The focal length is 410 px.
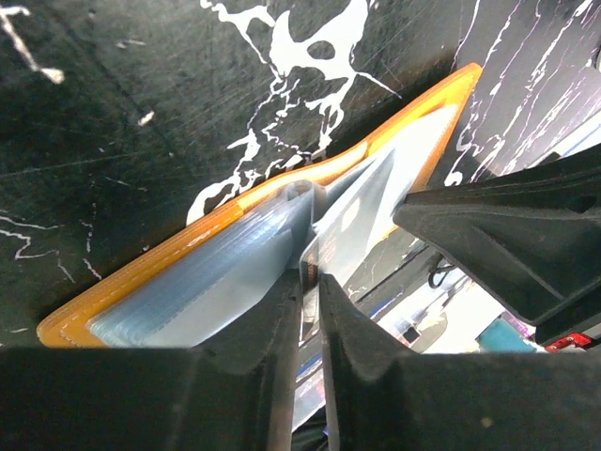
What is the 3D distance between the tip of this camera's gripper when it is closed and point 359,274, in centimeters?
11.5

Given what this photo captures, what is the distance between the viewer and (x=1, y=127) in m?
0.06

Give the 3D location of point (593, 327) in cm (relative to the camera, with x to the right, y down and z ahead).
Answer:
(11.4, 4.0, 15.2)

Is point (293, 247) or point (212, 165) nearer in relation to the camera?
point (212, 165)

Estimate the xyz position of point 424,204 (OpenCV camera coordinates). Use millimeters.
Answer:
(57, -10, 183)

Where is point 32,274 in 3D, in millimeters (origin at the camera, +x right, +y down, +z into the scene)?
(-56, 10, 86)

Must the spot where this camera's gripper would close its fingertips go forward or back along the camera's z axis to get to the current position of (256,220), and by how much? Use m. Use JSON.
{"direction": "back", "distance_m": 0.033}

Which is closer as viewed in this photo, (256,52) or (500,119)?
(256,52)

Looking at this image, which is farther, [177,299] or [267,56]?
[177,299]

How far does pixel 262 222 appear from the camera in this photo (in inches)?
4.59

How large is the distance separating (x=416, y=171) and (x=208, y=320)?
106mm

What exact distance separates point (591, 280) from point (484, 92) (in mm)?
90

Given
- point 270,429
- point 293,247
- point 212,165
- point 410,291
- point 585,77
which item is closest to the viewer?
point 270,429

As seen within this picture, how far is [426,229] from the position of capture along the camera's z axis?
0.19m

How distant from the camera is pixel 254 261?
0.12m

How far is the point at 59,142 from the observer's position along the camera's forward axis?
69mm

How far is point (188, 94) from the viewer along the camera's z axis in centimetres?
7.9

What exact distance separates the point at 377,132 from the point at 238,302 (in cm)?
7.0

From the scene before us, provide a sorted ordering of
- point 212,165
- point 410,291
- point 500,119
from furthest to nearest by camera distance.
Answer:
point 410,291 > point 500,119 > point 212,165

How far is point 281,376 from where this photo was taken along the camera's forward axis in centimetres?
8.7

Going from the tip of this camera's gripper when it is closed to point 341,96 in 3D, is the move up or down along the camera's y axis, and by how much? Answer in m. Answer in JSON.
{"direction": "up", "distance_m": 0.055}

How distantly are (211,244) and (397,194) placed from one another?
9.4 centimetres

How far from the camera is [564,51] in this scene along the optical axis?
211 mm

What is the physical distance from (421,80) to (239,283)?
3.47 inches

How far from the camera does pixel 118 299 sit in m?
0.10

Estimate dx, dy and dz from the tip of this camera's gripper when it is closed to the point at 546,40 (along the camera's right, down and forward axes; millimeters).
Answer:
(111, -104, 33)
